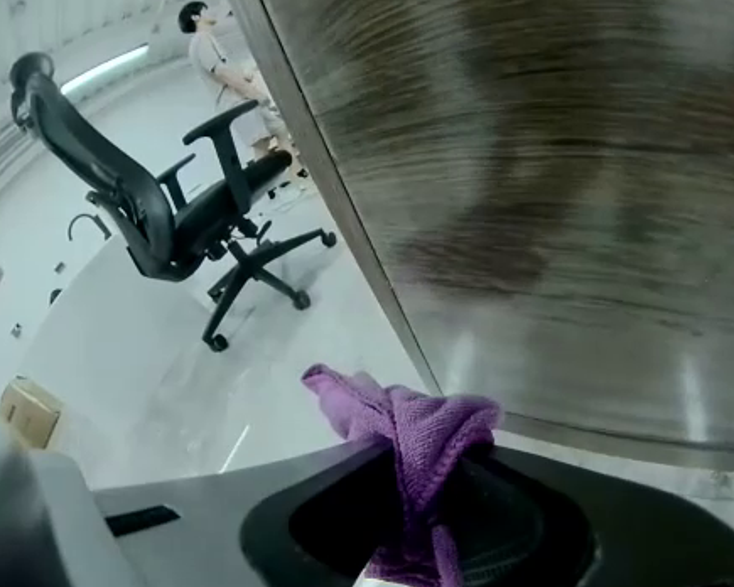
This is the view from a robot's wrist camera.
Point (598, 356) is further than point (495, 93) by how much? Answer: I'd say 4.5 centimeters.
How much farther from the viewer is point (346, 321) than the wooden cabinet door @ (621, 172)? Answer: Roughly 71.1 centimeters.
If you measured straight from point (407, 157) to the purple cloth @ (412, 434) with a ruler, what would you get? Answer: 11.1 centimeters or so.
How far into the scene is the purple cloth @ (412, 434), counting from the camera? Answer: It's 9.1 centimeters away.
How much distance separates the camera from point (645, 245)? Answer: 6.0 centimeters from the camera.
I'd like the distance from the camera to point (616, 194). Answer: 5.8 centimeters from the camera.
